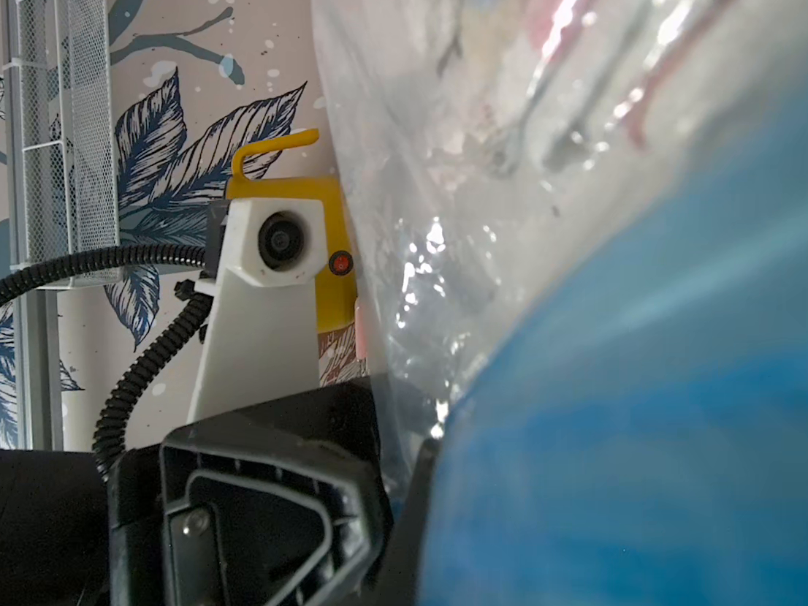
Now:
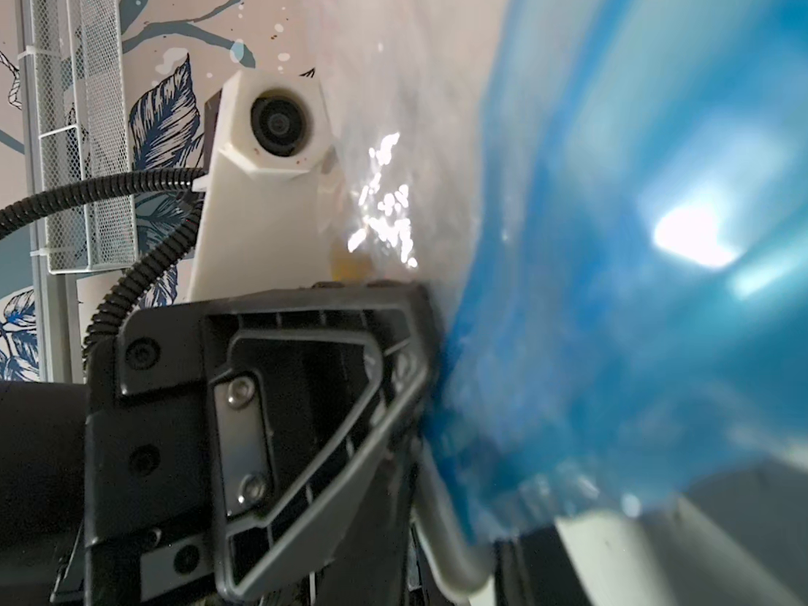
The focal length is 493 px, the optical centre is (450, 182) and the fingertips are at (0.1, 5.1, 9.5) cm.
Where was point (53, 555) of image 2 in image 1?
out of view
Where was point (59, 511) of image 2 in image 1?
[64, 582]
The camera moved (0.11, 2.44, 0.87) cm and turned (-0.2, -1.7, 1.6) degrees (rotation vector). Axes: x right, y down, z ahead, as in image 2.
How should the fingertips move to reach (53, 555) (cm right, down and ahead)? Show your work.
In image 1: out of view, so can't triangulate
Depth by eye ≈ 15.7 cm
Right of the camera ≈ -12.7 cm
Down from the camera ≈ 11.1 cm
Offset = (right, down, depth) − fingertips = (-12.7, 11.1, 15.7) − (0.1, 5.1, 9.5) = (-12.8, 6.0, 6.2) cm
Would the fingertips close on that exact spot? no
